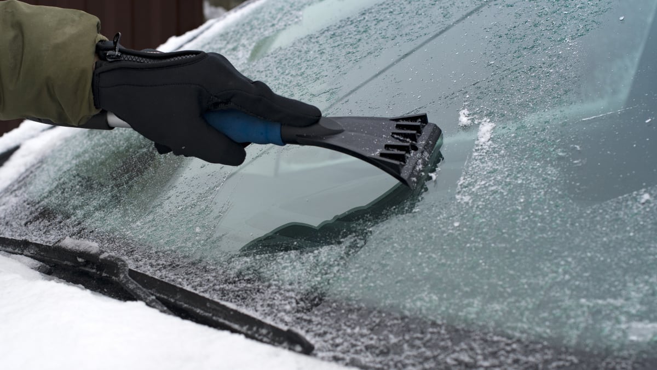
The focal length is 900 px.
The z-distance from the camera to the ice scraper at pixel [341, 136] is 30.0 inches.
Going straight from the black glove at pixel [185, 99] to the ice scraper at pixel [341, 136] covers 5.5 inches.
